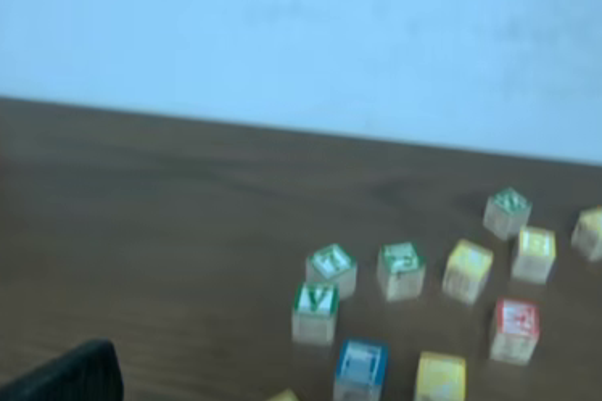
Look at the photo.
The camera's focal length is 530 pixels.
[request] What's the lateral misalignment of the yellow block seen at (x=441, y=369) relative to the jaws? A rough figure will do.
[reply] 2 inches to the right or so.
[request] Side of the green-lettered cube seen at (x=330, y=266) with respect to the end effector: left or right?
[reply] Left!
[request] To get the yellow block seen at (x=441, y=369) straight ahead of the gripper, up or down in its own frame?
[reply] For pointing at the yellow block seen at (x=441, y=369), the required vertical shift in the gripper's own frame is down.
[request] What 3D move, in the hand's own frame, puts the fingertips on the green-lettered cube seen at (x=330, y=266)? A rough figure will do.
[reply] The gripper should go 1 inch to the left, 6 inches down and 11 inches forward.
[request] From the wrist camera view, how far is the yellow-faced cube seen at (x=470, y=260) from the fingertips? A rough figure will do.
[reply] I estimate 13 inches.
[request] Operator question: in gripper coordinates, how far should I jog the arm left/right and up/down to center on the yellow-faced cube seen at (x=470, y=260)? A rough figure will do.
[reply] In the end effector's frame, pointing the fingers straight at the yellow-faced cube seen at (x=470, y=260) calls for a shift of 3 inches to the right and 7 inches down.
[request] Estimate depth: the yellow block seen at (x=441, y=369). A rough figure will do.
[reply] Depth: 13 inches.
